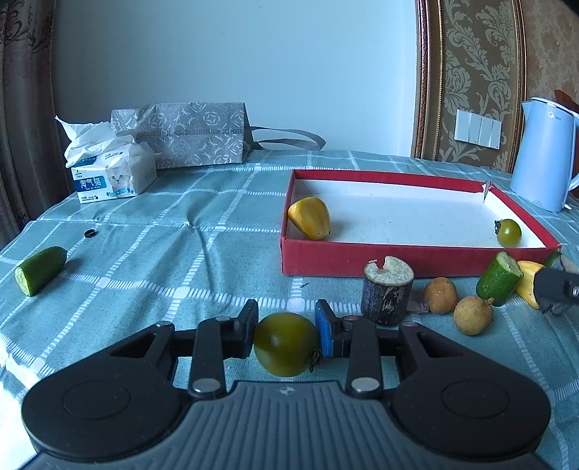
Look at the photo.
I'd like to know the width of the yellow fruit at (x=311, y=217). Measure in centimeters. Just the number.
4.4
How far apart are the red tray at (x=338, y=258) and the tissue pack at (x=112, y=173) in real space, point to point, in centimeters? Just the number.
36.6
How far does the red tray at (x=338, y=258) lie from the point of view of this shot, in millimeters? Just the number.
203
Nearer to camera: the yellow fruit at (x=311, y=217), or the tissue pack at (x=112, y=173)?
yellow fruit
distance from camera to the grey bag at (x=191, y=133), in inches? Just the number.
18.3
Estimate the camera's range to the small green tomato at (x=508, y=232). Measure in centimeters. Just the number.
23.0
